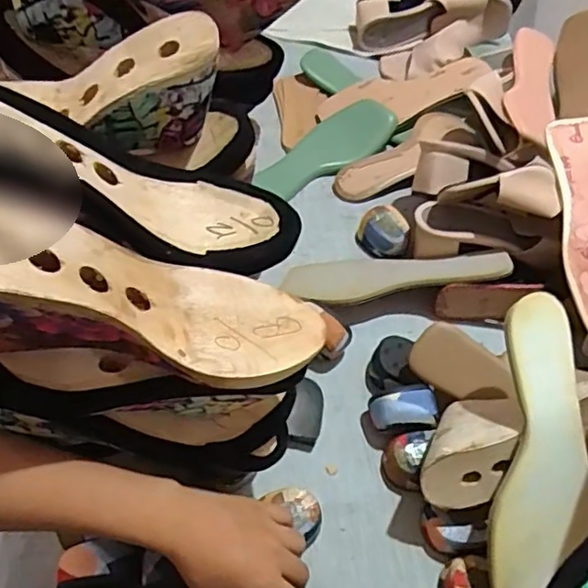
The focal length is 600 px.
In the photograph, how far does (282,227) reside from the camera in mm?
422

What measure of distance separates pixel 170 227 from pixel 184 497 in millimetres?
187

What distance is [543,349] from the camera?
0.479m

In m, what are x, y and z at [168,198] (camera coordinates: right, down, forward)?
(-0.089, -0.067, 0.423)

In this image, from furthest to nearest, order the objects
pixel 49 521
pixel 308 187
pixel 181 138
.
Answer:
1. pixel 308 187
2. pixel 181 138
3. pixel 49 521

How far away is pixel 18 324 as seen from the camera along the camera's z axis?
0.988ft

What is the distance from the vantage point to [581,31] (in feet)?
2.585

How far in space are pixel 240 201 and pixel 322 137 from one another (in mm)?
393

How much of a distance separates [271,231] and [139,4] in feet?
0.733

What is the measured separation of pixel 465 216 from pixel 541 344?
9.47 inches

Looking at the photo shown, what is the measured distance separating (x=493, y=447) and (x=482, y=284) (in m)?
0.211

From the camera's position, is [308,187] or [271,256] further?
[308,187]

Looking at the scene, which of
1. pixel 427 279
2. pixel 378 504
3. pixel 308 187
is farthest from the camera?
pixel 308 187

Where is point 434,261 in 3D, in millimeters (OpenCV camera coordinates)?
(155, -35, 671)

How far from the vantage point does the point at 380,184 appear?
2.508 feet

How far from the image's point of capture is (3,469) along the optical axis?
0.356 meters

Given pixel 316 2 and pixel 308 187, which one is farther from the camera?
pixel 316 2

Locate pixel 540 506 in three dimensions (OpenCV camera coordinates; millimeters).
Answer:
(189, 164, 462)

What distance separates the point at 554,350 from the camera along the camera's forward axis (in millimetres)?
481

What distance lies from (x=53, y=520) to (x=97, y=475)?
37mm

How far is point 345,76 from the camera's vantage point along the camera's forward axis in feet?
3.008

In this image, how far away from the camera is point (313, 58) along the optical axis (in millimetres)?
886

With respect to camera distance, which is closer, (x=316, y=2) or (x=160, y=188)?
(x=160, y=188)
